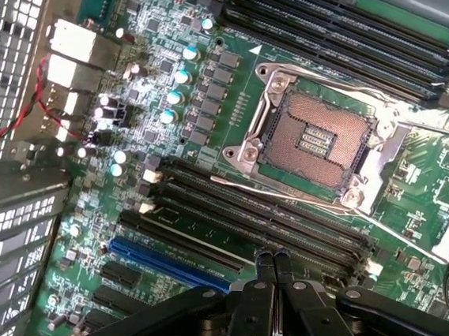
The breadth of the open CPU socket @ 315,138 is about 61 mm.
The open CPU socket @ 315,138 appears at a camera distance of 195 mm.
